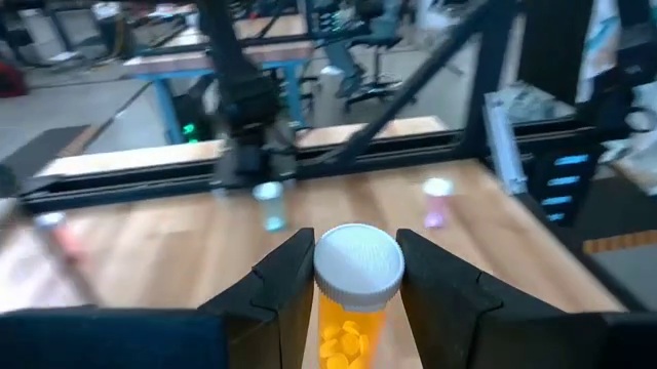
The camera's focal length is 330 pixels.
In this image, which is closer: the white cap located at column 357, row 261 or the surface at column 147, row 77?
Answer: It's the white cap located at column 357, row 261.
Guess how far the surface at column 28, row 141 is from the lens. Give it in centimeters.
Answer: Roughly 273.6 cm from the viewpoint.
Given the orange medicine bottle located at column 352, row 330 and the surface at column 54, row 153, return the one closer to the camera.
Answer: The orange medicine bottle located at column 352, row 330 is closest.
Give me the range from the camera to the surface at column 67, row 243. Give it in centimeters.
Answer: About 42.5 cm.
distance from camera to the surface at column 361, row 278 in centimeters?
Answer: I'd say 9.2 cm.
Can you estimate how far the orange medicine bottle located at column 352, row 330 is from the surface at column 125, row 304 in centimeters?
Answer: roughly 34.3 cm
